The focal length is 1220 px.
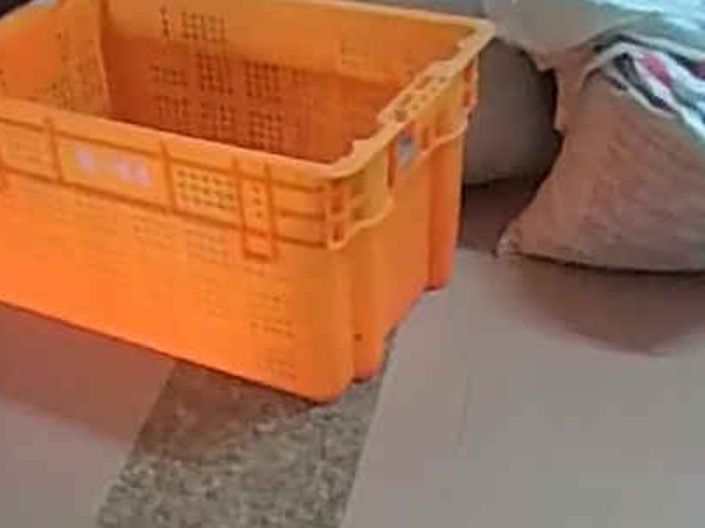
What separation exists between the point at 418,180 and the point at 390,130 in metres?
0.168

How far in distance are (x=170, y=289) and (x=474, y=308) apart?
0.468 meters

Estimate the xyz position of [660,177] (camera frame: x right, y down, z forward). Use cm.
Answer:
(36.4, -10.2, 148.4)

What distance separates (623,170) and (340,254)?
428mm

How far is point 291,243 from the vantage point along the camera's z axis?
1295mm

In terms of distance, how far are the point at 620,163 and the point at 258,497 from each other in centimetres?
61.2

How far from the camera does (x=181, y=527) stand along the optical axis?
49.89 inches

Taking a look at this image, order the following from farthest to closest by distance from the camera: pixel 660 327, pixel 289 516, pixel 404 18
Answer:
1. pixel 660 327
2. pixel 404 18
3. pixel 289 516

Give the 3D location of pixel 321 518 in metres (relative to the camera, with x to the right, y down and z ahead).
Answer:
(-0.032, 0.260, 1.241)

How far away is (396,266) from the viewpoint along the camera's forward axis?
144.7 cm

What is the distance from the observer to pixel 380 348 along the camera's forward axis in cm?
149.1

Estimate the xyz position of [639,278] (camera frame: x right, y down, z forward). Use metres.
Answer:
(0.381, 0.020, 1.658)

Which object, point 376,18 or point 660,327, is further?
point 660,327

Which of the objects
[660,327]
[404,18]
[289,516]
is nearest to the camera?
[289,516]

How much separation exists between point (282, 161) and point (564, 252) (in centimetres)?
57.8

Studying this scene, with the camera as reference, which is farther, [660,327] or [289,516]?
[660,327]

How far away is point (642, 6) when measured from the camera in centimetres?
154.2

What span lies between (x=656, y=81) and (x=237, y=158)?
49.6cm

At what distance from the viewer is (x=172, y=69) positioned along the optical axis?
174.3cm

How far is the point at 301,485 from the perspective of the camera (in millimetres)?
1280

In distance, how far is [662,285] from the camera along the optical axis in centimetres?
166.3

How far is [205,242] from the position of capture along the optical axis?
136.3 cm
